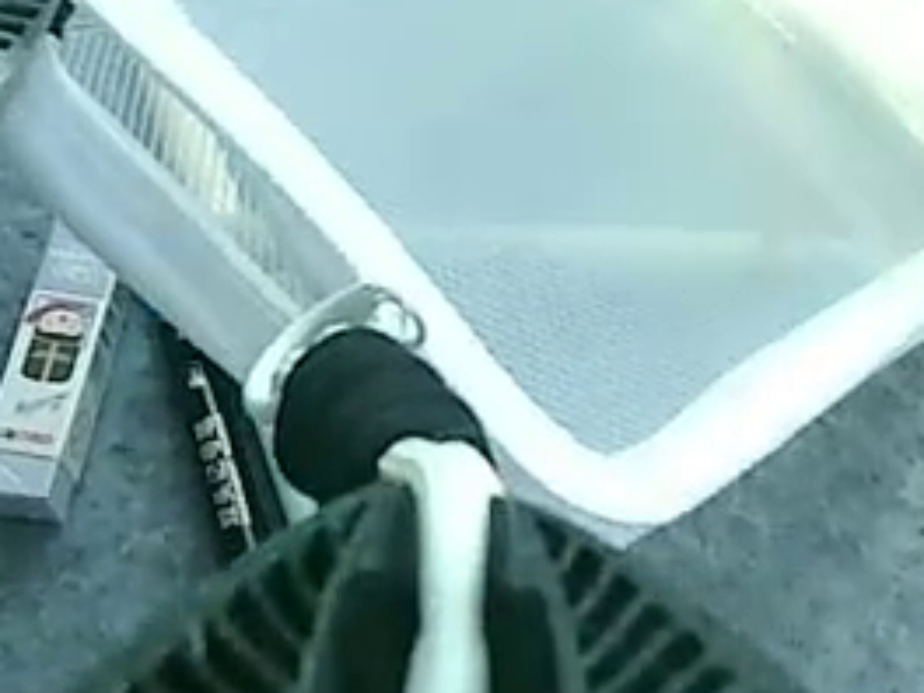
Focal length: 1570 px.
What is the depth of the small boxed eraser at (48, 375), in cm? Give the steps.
Real span ≈ 1.8 cm
Edge pixels: (8, 363), (98, 391)
Span in the image = √((98 − 8)² + (391 − 363)²) = 94 px
Distance from the camera = focal length × real span / span in the image = 1570 × 1.8 / 94 = 30.1 cm
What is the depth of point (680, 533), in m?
0.322
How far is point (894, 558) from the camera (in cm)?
32.6
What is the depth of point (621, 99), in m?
0.347
